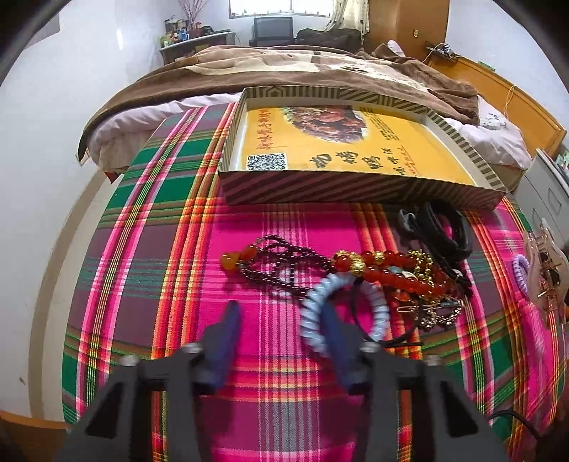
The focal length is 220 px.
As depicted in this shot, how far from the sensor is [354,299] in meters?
0.124

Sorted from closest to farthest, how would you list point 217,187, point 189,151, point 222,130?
point 217,187 < point 189,151 < point 222,130

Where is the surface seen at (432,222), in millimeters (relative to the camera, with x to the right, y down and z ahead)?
(115, -20, 137)

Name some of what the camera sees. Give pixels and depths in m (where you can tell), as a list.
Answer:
- pale blue spiral hair tie (312, 302)
- red bead bracelet (398, 273)
- plaid cloth (149, 269): 0.141 m
- shallow striped cardboard box (356, 190): 0.160 m
- dark beaded strand (285, 256)

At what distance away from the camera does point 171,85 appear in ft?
1.557

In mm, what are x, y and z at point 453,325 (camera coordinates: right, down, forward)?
(124, 56, 114)

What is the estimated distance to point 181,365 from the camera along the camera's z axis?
0.066 metres

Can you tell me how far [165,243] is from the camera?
0.153m

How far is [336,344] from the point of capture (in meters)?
0.084

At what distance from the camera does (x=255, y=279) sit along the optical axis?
134mm

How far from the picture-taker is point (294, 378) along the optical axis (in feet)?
0.346

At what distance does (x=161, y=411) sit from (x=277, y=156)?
0.233 meters

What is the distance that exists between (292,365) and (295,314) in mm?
30

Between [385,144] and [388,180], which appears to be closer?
[388,180]

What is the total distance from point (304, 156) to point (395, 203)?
0.099m

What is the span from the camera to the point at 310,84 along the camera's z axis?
0.488 m

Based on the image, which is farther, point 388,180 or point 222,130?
point 222,130

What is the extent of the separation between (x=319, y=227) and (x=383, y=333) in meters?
0.087
